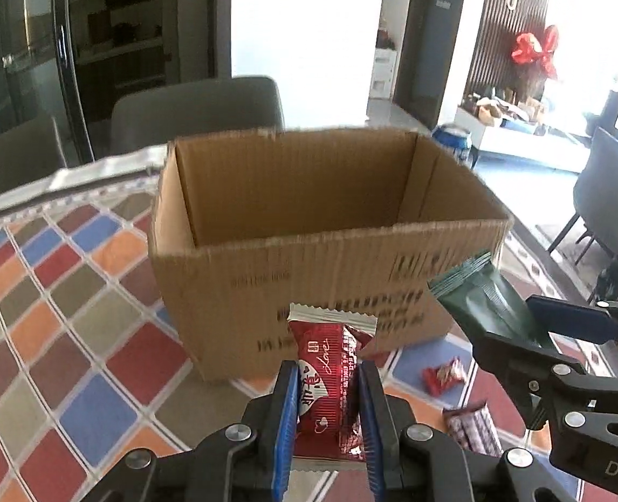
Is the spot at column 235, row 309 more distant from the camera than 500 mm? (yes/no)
No
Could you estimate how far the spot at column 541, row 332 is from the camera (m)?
0.140 m, roughly.
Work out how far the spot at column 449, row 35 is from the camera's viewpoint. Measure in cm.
229.9 cm.
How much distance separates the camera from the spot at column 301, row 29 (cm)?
It's 111.6 cm away.
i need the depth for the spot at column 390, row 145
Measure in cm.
Looks like 29.9 cm.
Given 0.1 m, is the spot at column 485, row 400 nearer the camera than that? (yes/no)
No
